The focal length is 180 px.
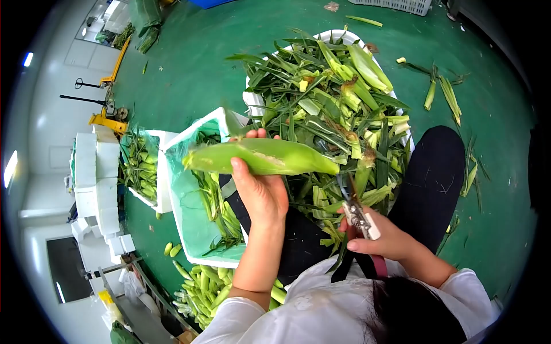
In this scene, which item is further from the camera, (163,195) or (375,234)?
(163,195)

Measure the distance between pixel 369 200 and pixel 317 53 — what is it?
0.473 m

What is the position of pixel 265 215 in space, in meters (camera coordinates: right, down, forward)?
(-0.011, 0.069, 0.257)

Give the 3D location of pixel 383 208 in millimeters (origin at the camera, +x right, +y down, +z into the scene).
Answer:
(292, 103, 392)

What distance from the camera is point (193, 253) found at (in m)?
0.732

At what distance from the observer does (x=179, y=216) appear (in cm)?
76.3

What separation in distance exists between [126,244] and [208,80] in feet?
8.776

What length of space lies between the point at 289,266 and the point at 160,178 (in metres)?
0.779

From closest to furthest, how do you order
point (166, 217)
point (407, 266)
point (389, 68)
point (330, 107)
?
1. point (407, 266)
2. point (330, 107)
3. point (389, 68)
4. point (166, 217)

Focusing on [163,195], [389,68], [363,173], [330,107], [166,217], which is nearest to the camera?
[363,173]

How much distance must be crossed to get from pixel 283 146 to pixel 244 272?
254 mm

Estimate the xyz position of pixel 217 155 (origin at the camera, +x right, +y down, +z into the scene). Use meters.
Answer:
(-0.077, -0.020, 0.235)

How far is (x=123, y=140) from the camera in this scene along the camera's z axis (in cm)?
97.3

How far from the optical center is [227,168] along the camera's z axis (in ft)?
0.782

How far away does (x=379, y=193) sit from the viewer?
1.262 ft

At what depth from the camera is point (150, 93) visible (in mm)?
1466

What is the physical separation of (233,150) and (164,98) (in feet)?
5.205

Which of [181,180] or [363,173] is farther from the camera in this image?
[181,180]

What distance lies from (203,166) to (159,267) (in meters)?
2.161

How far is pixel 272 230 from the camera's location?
0.904 ft

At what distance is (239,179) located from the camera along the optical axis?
234 mm

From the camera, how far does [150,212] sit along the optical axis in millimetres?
1491

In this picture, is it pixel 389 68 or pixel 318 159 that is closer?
pixel 318 159
